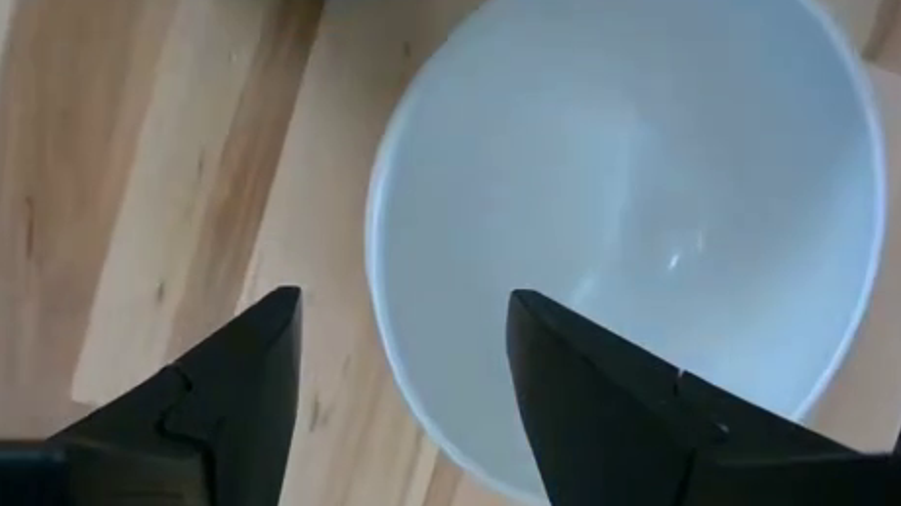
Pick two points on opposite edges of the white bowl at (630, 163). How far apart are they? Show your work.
Actual span ≈ 14.8 cm
Opposite edges: (371, 290), (875, 120)
Span in the image = √((875 − 371)² + (290 − 120)²) = 532 px
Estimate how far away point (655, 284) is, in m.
0.216
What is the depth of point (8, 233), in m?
0.192
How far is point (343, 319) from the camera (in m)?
0.222
